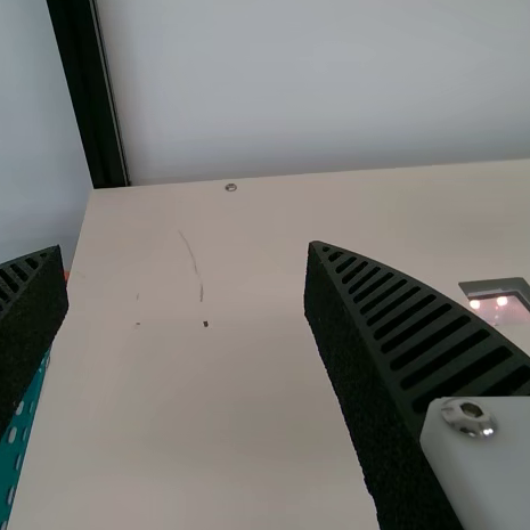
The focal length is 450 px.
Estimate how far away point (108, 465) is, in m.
0.288
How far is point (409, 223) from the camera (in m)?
0.464
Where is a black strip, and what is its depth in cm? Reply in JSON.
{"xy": [72, 8], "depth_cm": 39.9}
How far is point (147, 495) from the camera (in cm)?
27.4
